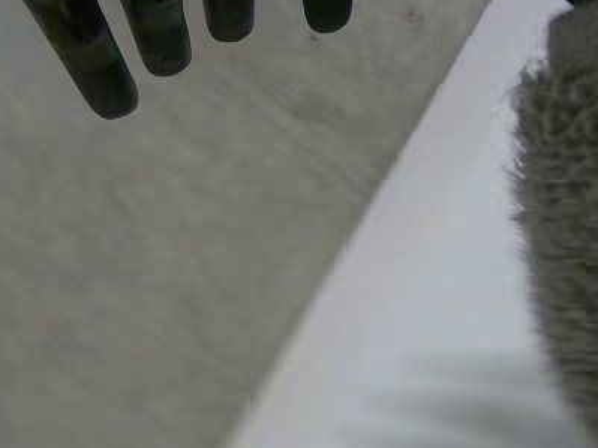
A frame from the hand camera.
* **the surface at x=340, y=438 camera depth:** 39.1 cm
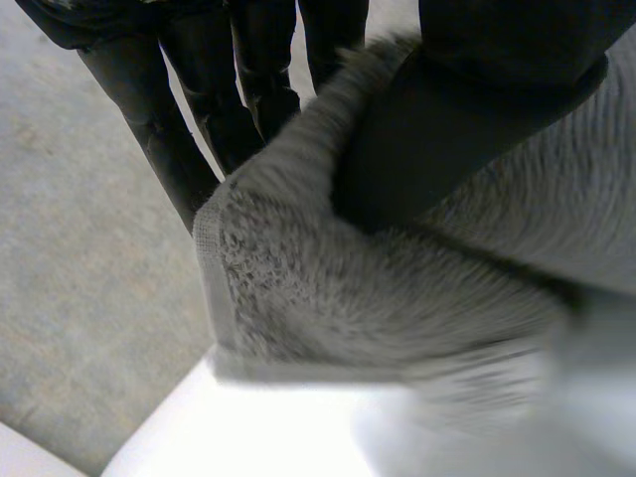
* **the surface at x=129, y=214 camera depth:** 59.6 cm
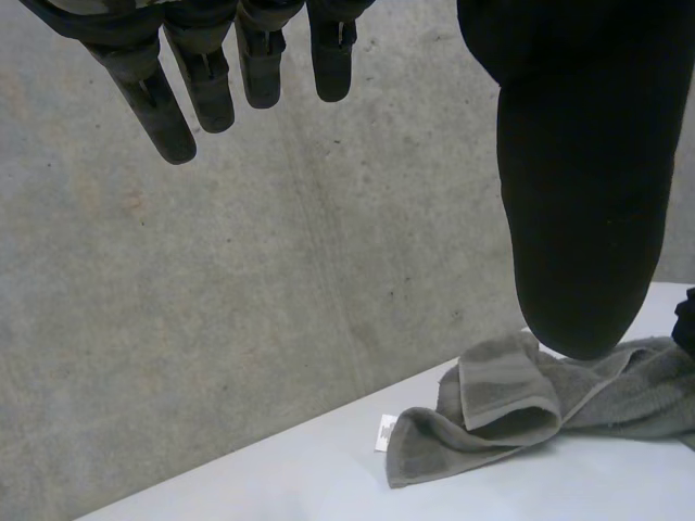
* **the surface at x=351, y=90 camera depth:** 71.1 cm
